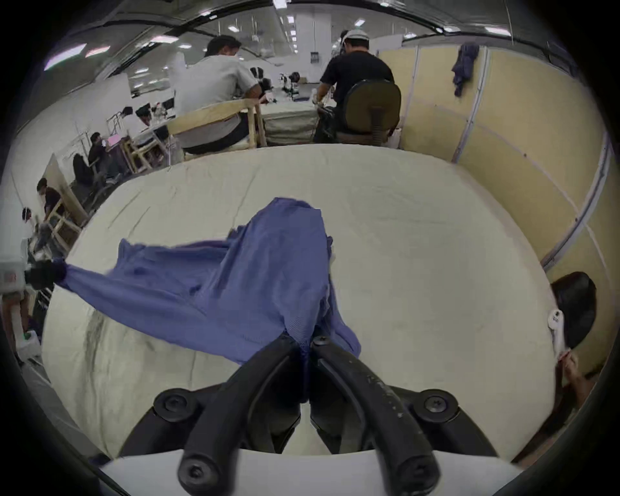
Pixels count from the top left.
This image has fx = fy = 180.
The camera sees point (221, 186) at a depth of 50.2 cm.
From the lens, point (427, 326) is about 23.9 cm away.
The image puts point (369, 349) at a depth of 22.6 cm.
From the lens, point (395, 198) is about 44.9 cm away.
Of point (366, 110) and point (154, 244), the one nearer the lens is point (154, 244).
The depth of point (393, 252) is 33.4 cm.
